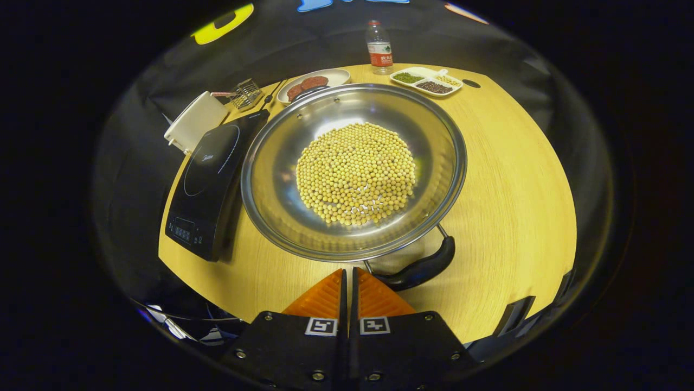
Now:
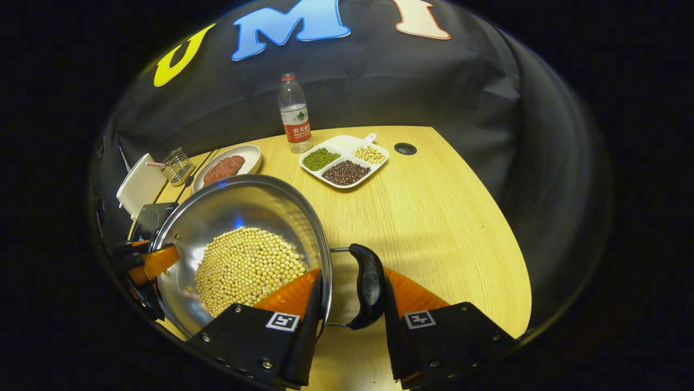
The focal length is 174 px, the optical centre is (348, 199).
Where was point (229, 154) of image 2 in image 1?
[310, 76]
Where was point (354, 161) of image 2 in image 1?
[437, 82]
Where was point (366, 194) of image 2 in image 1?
[454, 102]
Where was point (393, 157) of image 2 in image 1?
[465, 86]
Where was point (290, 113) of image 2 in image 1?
[378, 45]
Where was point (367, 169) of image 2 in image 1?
[450, 88]
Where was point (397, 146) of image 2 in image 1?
[464, 81]
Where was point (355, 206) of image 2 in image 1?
[448, 108]
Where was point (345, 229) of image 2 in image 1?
hidden
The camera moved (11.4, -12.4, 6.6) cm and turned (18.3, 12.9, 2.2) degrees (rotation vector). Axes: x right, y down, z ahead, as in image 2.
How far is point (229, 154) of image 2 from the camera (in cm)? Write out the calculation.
In image 1: (310, 76)
Lens distortion: too large to triangulate
Estimated depth ≈ 40.3 cm
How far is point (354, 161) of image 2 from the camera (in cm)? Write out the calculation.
In image 1: (437, 82)
Lens distortion: too large to triangulate
Estimated depth ≈ 33.9 cm
